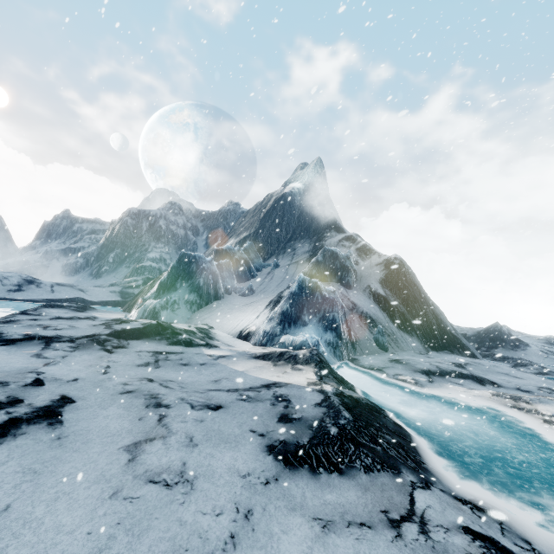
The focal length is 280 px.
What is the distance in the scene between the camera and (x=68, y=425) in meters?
6.50

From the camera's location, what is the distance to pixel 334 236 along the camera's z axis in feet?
139

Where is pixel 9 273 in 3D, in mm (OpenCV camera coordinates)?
(-35605, -403, 36812)

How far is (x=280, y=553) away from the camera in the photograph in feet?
13.0

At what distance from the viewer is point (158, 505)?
4430mm

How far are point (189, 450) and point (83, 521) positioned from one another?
2.13 meters

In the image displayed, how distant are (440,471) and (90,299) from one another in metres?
45.9

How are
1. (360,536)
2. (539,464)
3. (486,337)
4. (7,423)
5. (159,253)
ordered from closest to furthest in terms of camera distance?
(360,536)
(7,423)
(539,464)
(486,337)
(159,253)

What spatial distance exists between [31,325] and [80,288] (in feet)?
105

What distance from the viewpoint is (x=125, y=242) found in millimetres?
67062

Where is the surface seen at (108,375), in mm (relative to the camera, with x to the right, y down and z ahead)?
(-5997, 3500, 9867)

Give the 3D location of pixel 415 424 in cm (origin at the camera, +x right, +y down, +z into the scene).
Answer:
(519, 552, 1035)

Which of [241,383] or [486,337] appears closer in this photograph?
[241,383]

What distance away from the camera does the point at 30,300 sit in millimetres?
31109

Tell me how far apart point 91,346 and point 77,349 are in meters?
0.57

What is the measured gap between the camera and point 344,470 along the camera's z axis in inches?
241

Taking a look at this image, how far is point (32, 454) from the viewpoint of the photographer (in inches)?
208

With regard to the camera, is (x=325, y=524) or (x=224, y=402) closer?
(x=325, y=524)

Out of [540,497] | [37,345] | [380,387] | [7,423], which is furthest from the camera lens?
[380,387]

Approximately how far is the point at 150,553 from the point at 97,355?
1007 cm

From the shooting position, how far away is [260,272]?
128ft

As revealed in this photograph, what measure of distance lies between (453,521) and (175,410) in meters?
6.54

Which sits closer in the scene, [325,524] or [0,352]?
[325,524]
